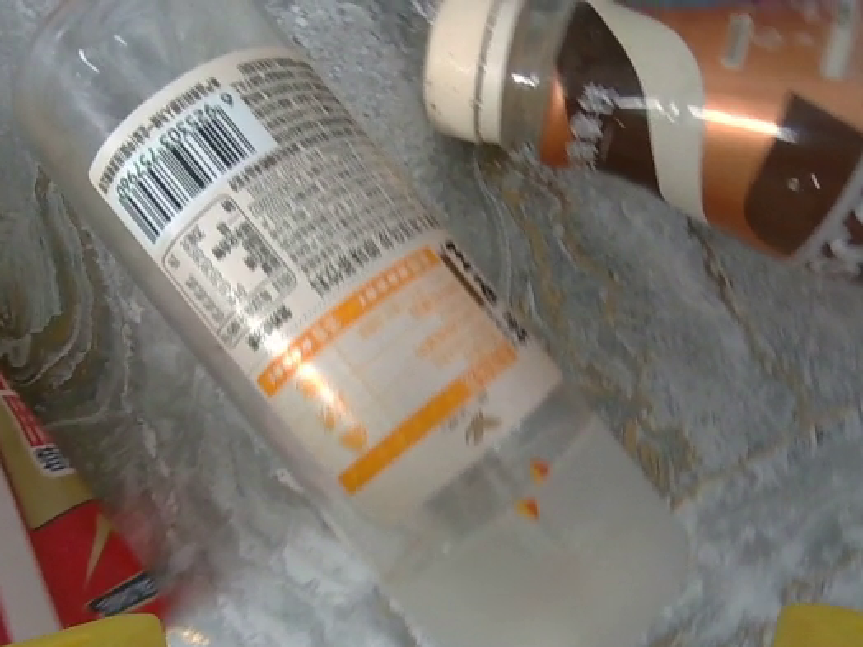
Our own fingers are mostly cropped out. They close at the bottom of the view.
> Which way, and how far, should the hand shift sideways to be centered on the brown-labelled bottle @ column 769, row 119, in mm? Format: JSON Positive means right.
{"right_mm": 58}
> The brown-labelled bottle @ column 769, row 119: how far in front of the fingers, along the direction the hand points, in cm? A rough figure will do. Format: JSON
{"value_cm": 6}
